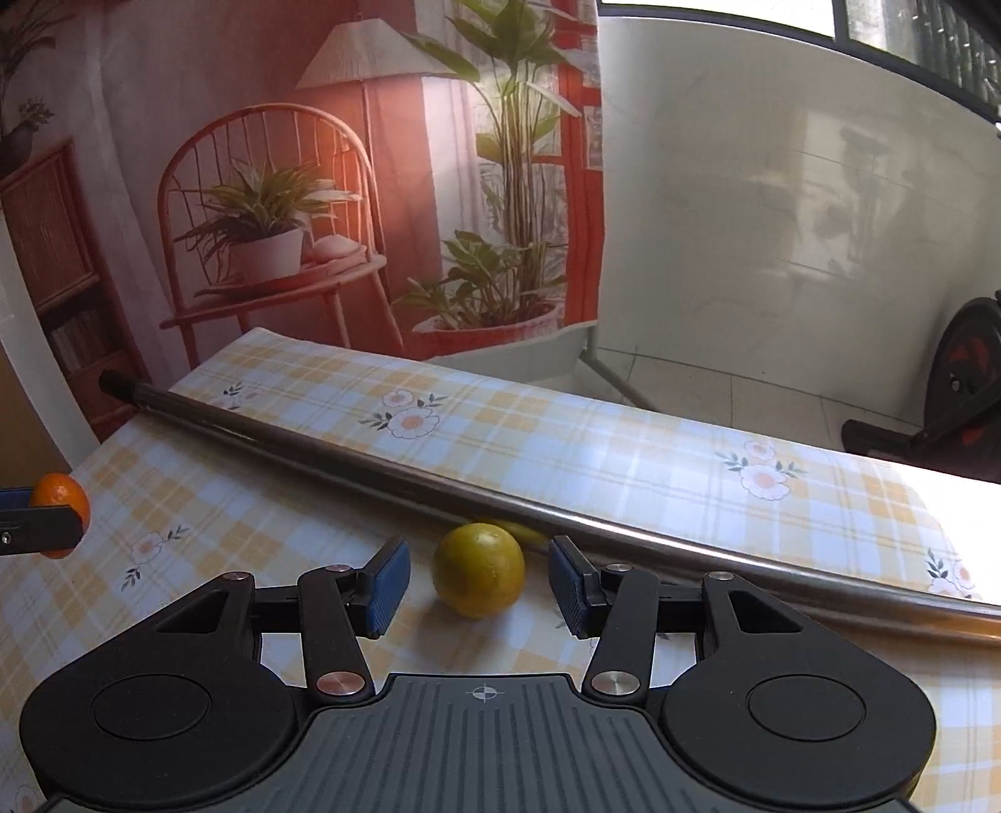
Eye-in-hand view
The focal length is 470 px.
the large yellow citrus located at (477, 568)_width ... 4.6 centimetres
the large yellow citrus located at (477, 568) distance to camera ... 21.5 centimetres
